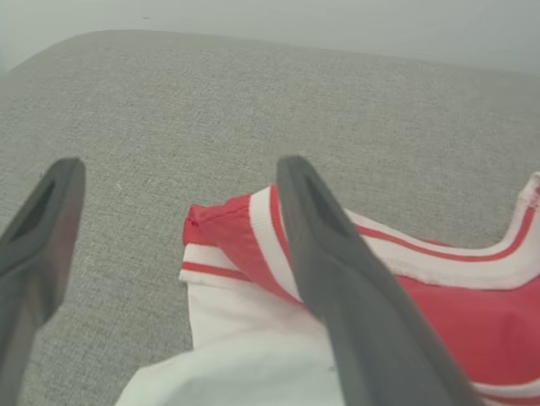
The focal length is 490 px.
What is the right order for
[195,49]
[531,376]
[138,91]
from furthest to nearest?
[195,49] > [138,91] > [531,376]

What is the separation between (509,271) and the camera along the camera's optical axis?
0.22 meters

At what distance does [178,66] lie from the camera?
15.91 inches

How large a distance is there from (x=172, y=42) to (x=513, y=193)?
0.33m

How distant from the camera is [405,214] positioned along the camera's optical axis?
10.62 inches

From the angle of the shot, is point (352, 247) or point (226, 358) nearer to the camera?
point (352, 247)

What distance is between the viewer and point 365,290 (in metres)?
0.08

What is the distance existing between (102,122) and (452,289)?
242mm

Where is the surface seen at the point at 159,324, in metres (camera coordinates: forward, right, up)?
(0.216, -0.049, -0.053)

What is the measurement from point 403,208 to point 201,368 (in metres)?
0.14

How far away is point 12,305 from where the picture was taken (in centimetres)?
6.9

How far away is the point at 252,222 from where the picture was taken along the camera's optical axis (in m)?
0.19

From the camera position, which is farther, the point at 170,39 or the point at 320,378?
the point at 170,39

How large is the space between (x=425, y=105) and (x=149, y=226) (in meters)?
0.22

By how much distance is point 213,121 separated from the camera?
33.2cm

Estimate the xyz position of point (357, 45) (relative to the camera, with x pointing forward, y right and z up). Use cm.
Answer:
(62.4, 11.1, 20.2)

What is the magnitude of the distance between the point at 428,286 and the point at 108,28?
2.150ft

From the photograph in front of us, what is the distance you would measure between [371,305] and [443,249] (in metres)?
0.17

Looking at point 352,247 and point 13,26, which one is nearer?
point 352,247

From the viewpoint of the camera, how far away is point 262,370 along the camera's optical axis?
18.5 cm

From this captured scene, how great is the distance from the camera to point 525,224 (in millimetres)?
233

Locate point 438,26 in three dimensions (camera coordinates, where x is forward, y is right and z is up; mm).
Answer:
(590, 200, 211)

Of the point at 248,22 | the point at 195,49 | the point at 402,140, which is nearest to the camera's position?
the point at 402,140
